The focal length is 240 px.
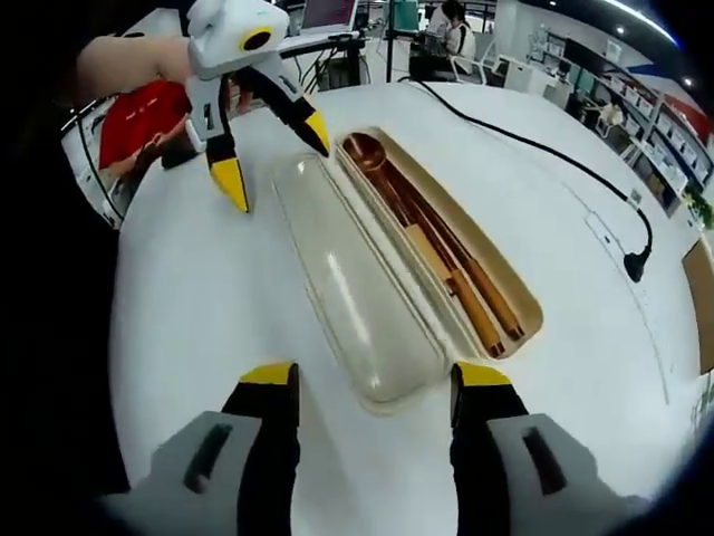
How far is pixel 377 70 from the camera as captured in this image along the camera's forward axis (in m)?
1.352

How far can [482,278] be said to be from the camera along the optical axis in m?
0.140

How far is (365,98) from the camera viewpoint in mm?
340

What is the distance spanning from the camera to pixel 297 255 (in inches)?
6.45

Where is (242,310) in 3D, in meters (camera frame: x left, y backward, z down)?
(0.085, -0.140, 0.034)

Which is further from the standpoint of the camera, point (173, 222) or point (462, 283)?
point (173, 222)

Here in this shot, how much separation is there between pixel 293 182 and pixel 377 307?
14.5 cm

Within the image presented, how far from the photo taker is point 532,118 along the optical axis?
351 millimetres

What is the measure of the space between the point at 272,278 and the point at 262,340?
0.044m

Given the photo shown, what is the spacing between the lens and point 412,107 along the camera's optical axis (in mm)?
315

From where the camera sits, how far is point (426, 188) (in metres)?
0.180

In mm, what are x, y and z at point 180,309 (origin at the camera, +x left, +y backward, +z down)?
(148, -138, 38)

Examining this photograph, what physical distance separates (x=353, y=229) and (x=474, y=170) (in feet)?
0.494

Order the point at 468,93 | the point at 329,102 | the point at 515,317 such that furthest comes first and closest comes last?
the point at 468,93
the point at 329,102
the point at 515,317

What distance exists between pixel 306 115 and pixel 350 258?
0.146 m

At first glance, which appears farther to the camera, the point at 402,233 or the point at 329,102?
the point at 329,102

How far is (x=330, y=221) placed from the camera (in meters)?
0.178

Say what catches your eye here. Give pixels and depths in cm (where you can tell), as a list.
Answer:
- beige cutlery case (518, 300): 12.4 cm
- white round table (200, 313): 13.8 cm
- brown wooden spoon (375, 156): 20.3 cm
- black cable (522, 140)
